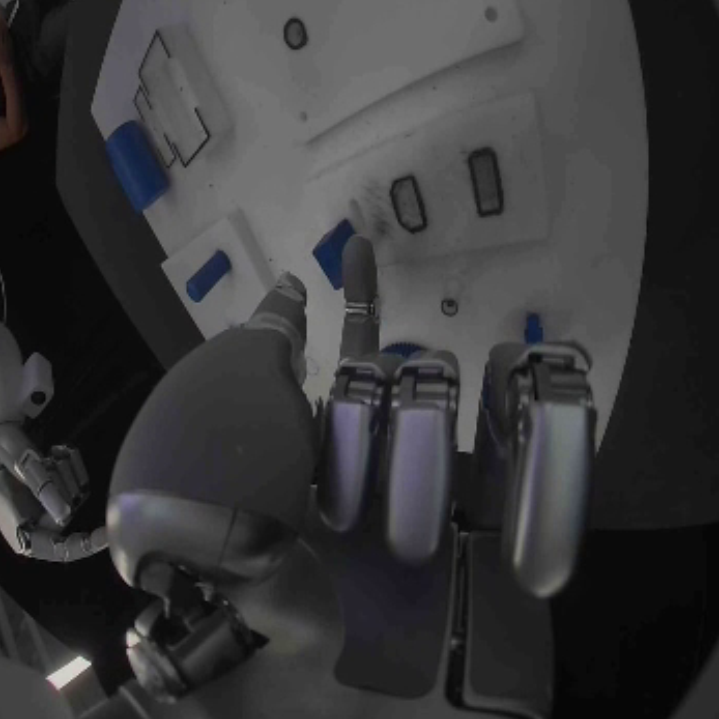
(1) From where this photo was taken, how far away is point 303,224?
A) 16.9cm
B) 10.0cm
Solution: A
(2) From where this photo was taken, how far away is point 150,148?
A) 41.4cm
B) 25.9cm
C) 16.2cm
Solution: C
(3) From where this photo was taken, how far away is point 173,67?
A) 10.2cm
B) 21.5cm
C) 4.8cm
Solution: A
(4) From where this photo was taken, how far away is point 228,247?
A) 9.5cm
B) 19.0cm
Solution: B
(5) From where this photo was taken, how far away is point 483,206?
A) 21.0cm
B) 11.3cm
Solution: B
(6) From where this photo was taken, how far away is point 510,112?
A) 4.1cm
B) 8.5cm
C) 5.9cm
D) 2.8cm
Solution: B
(7) How far is point 286,88 from where the picture was taken?
A) 10.8cm
B) 6.5cm
Solution: A
(8) If you measured straight from point 173,67 to point 483,206 with a ruler, what would you get?
A) 8.5cm
B) 18.2cm
Solution: B
